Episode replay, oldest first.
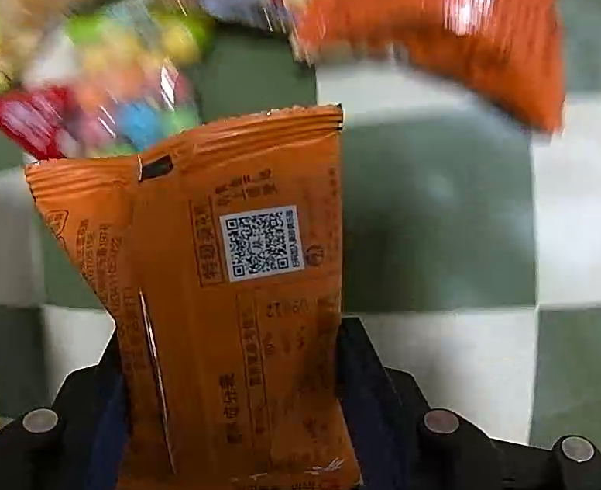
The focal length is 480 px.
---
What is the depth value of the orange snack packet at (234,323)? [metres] 0.103 m
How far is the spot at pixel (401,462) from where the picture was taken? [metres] 0.073 m
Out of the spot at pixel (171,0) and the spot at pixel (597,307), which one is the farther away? The spot at pixel (171,0)
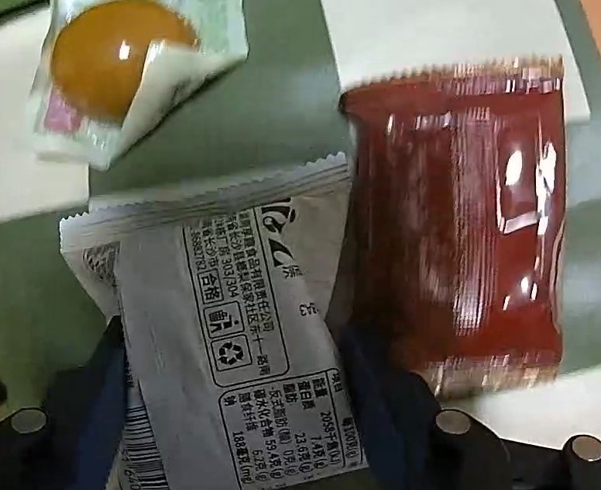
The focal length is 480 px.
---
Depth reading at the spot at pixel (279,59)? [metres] 0.130 m
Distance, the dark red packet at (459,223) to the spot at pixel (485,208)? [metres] 0.008 m
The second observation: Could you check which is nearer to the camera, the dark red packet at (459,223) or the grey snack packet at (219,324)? The grey snack packet
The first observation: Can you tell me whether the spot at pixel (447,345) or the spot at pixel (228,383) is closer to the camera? The spot at pixel (228,383)
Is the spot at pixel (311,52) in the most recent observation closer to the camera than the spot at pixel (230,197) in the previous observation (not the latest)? No
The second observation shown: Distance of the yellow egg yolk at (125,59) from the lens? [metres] 0.119 m
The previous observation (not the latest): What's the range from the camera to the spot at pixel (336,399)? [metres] 0.112 m
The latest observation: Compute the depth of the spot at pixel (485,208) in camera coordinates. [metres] 0.121 m
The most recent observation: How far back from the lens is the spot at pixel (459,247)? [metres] 0.122 m
